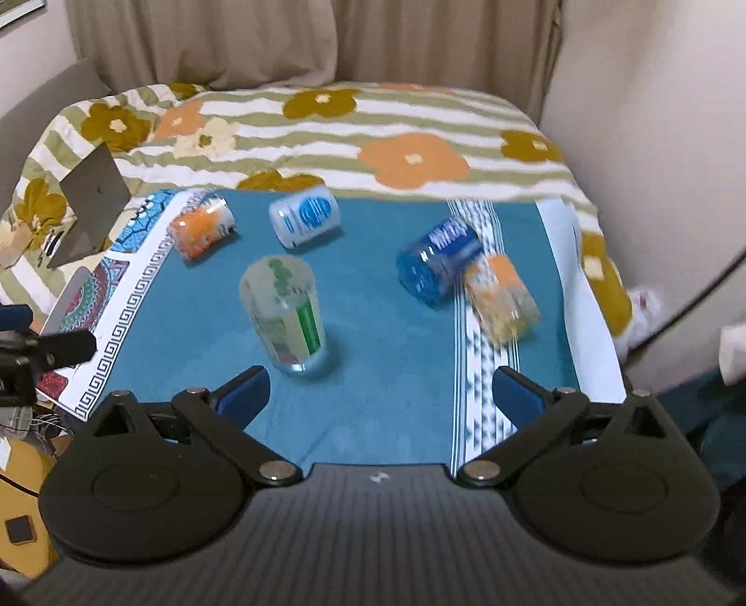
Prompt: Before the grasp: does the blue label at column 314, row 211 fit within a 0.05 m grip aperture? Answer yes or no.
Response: yes

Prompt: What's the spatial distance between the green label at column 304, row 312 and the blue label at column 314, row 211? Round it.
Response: 0.17 m

